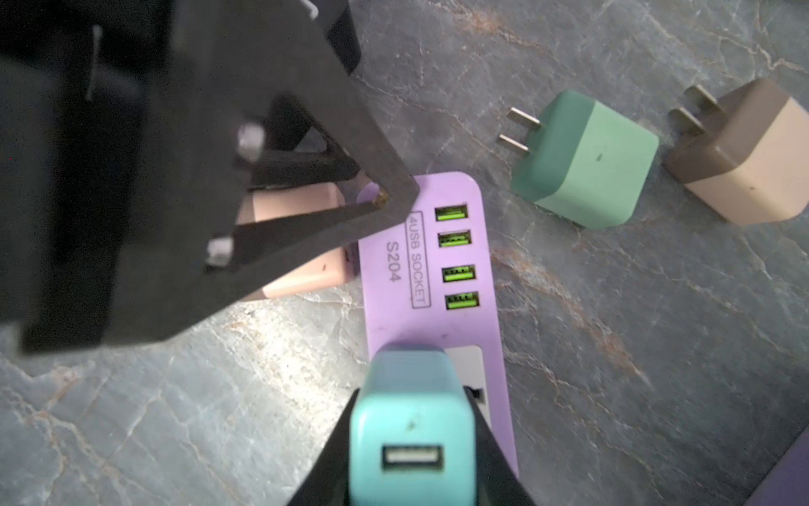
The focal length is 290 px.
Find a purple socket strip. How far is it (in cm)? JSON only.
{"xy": [403, 259], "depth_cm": 10.6}
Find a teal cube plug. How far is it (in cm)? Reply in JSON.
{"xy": [588, 152], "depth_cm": 11.6}
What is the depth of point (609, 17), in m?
0.15
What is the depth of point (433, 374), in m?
0.08
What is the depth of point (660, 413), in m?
0.14
